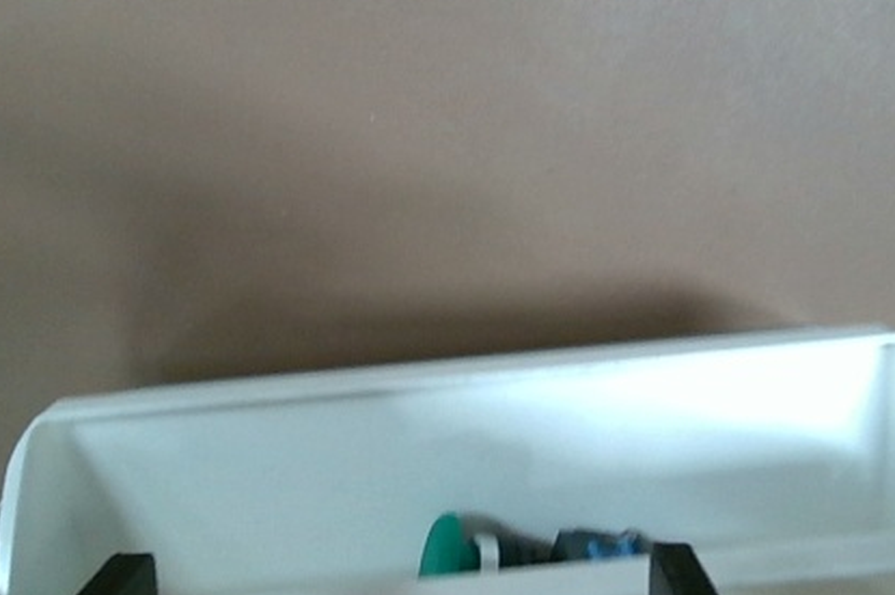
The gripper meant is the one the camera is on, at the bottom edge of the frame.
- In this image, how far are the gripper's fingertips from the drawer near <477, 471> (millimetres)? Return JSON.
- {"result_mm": 81}
